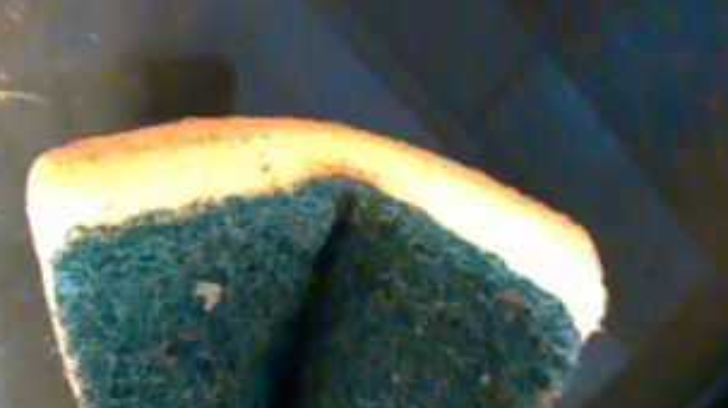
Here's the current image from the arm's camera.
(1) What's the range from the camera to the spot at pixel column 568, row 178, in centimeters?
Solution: 15.6 cm
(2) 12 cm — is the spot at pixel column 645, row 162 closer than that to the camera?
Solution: No
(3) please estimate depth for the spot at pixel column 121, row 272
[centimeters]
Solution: 6.3 cm
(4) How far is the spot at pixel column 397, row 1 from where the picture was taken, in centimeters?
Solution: 14.3 cm
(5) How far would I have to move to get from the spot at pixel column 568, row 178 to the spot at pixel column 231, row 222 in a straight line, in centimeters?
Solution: 10.2 cm
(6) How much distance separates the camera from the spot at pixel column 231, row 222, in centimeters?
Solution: 6.6 cm
